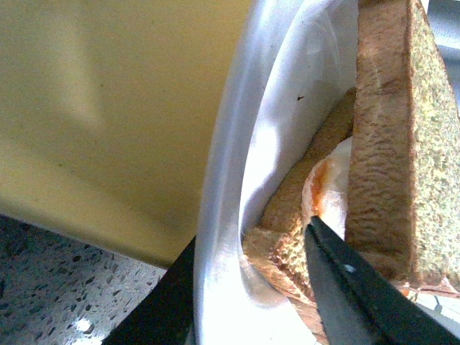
Estimate how far the bread at (x=411, y=225) sits to the left or right of the gripper tips.
0.045 m to the right

